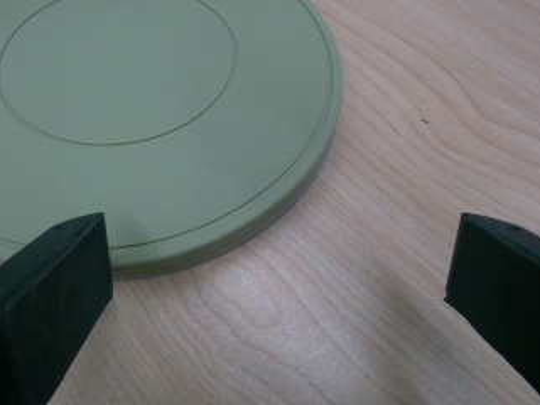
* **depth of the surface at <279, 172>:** 12 centimetres
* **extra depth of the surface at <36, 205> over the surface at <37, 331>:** 3 centimetres
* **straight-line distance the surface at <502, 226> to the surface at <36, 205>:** 11 centimetres
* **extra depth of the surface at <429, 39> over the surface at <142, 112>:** 5 centimetres
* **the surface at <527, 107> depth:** 16 centimetres
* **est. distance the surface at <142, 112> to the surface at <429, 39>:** 13 centimetres
